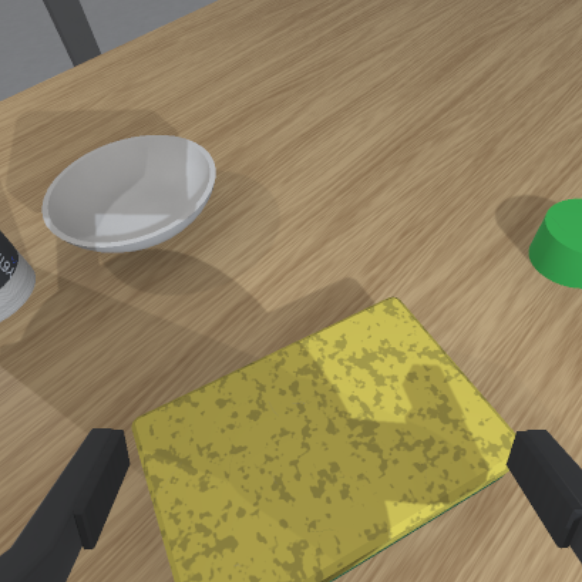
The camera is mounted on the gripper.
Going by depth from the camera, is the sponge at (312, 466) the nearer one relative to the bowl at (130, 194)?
Yep.
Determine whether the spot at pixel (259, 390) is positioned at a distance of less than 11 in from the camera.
Yep.
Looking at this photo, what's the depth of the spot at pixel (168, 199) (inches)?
10
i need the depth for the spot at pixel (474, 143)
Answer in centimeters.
26
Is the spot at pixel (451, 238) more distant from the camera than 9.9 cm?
Yep.
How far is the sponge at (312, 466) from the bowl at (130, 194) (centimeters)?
19
